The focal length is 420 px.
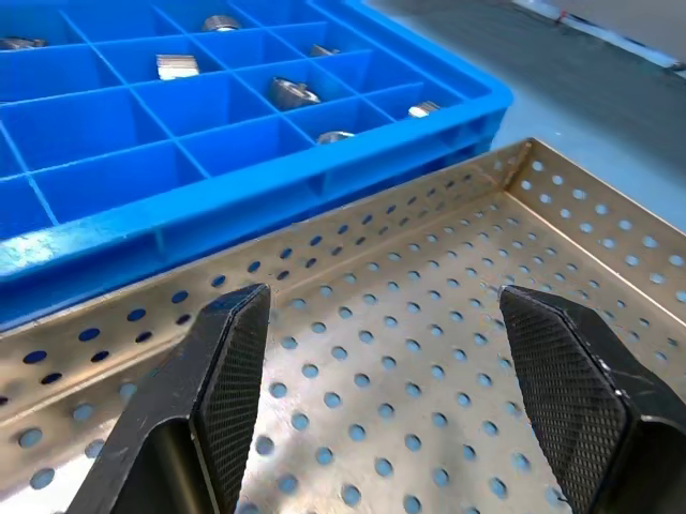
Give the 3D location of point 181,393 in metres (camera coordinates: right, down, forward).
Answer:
(-0.023, 0.020, 0.061)

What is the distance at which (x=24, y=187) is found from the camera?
0.509ft

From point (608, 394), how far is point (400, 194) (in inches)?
5.61

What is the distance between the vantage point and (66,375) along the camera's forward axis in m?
0.136

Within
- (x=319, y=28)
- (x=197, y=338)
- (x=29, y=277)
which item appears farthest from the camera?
(x=319, y=28)

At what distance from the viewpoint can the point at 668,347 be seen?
20.3 centimetres

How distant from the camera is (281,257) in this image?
17.1 cm

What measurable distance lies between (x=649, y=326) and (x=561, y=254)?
5.4 cm

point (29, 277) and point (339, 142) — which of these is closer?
point (29, 277)

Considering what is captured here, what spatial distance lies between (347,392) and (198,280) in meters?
0.069

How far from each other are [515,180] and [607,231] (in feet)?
0.196

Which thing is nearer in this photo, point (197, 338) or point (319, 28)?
point (197, 338)

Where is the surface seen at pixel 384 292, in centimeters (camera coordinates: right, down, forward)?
(2.1, 1.6, 19.7)

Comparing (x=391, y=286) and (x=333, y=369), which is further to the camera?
(x=391, y=286)

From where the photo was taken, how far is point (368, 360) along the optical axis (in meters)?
0.171

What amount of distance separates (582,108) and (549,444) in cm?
39.8

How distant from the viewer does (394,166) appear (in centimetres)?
19.8

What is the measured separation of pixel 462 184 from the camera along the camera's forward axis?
0.231m

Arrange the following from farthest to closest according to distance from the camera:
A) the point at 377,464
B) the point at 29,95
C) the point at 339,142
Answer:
the point at 29,95
the point at 339,142
the point at 377,464

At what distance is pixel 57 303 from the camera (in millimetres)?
124

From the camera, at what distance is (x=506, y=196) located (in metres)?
0.266

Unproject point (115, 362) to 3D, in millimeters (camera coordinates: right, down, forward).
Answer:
(-78, 36, 147)

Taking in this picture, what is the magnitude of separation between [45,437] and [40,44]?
217mm
